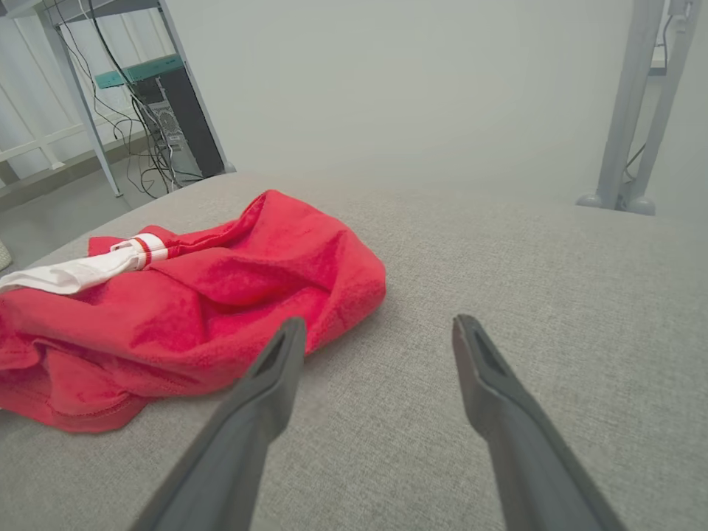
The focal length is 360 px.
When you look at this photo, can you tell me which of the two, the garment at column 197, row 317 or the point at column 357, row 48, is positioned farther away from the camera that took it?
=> That's the point at column 357, row 48.
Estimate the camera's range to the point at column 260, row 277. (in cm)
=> Approximately 22.3 cm.
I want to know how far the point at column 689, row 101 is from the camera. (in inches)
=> Close to 18.5 in.
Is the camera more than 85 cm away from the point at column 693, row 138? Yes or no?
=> no
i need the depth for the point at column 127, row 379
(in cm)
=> 20.6 cm or so.
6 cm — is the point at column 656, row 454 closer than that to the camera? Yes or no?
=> no
